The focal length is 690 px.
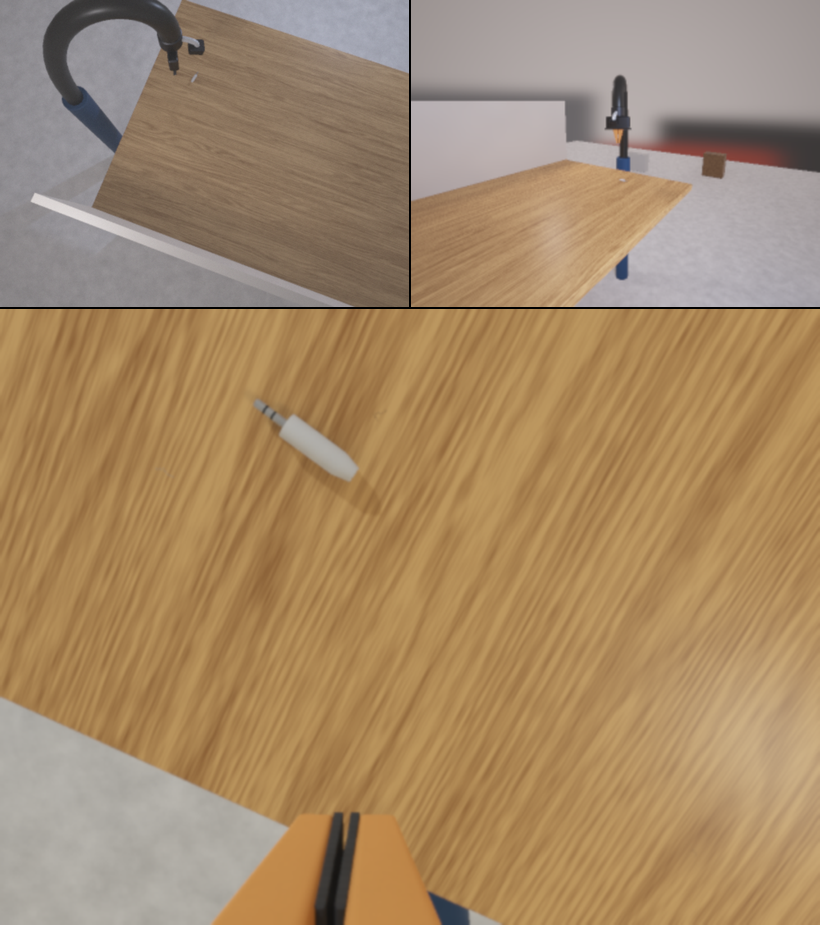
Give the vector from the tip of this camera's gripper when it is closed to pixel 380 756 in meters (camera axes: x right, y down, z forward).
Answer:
(-0.003, 0.024, 0.185)

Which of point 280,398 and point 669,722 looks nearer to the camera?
point 280,398

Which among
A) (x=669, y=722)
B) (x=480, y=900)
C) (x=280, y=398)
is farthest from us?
(x=480, y=900)

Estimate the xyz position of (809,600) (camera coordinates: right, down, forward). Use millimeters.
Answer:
(156, -6, 270)

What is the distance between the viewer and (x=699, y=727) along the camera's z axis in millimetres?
285

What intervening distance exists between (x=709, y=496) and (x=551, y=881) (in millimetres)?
175

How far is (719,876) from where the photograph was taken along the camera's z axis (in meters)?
0.301

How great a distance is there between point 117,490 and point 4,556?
2.17 inches

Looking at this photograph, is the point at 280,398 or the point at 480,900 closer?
the point at 280,398

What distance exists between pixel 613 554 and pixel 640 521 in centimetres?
1.6

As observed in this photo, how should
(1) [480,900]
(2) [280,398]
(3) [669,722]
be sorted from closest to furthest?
(2) [280,398] < (3) [669,722] < (1) [480,900]

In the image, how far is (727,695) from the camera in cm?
28.1

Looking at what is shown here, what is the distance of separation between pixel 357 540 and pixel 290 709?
0.253 ft

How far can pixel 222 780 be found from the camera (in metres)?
0.296

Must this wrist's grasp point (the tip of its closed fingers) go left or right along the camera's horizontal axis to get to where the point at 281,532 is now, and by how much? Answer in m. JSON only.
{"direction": "left", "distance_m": 0.041}

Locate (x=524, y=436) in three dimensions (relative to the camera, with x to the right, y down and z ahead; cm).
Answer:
(4.3, -6.7, 25.8)

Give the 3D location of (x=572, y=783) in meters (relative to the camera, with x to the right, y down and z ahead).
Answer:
(0.069, 0.070, 0.292)

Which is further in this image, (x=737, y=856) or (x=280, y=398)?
(x=737, y=856)

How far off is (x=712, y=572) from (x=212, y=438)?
199 millimetres

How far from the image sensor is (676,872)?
30.1 cm

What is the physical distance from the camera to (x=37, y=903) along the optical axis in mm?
1323

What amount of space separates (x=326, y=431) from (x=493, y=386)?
2.49 inches

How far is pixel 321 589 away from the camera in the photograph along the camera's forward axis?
0.900 ft

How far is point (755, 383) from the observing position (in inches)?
9.87

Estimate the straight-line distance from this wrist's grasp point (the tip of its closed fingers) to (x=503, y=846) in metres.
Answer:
0.211

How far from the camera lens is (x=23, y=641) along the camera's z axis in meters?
0.283

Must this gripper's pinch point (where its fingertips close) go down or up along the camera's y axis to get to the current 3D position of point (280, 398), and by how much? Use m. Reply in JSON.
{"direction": "up", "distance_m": 0.116}
